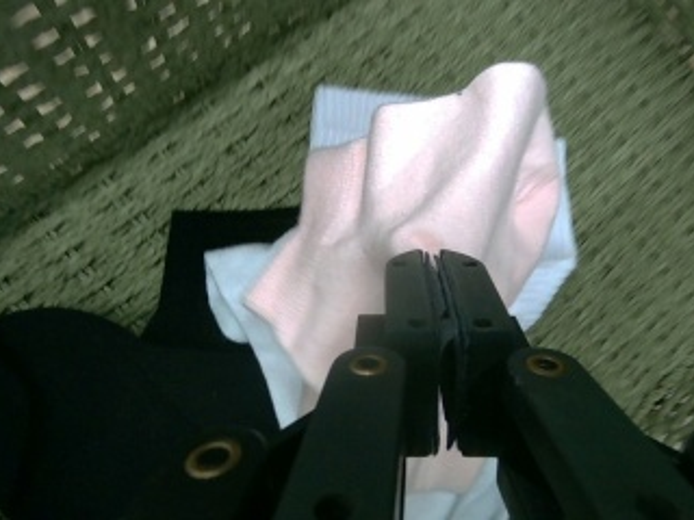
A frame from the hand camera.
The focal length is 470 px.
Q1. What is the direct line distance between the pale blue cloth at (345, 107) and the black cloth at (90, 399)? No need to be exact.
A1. Roughly 15 centimetres in a straight line.

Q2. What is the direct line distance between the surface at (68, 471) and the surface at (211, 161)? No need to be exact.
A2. Roughly 13 centimetres in a straight line.

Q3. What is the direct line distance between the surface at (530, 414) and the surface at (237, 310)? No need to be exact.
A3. Roughly 13 centimetres in a straight line.

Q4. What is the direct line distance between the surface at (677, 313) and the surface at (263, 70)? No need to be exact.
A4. Roughly 23 centimetres in a straight line.

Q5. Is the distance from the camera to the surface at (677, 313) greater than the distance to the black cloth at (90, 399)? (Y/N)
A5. Y

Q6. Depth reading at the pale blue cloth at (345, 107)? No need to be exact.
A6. It's about 20 centimetres away.

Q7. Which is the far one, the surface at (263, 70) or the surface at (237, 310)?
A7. Probably the surface at (263, 70).

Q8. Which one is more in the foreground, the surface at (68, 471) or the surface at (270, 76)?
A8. The surface at (68, 471) sits closer.

